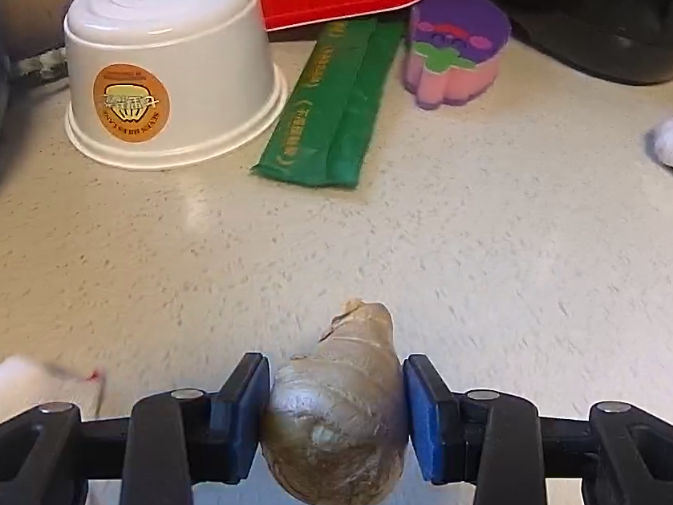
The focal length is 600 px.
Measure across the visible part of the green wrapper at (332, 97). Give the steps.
Real span ~ 5.3 cm
Endpoints: (295, 86), (377, 111)
Span in the image = sqrt((377 - 295)**2 + (111 - 86)**2) = 86 px
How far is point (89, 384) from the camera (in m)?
0.235
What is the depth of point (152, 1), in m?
0.316
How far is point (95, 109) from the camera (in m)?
0.325
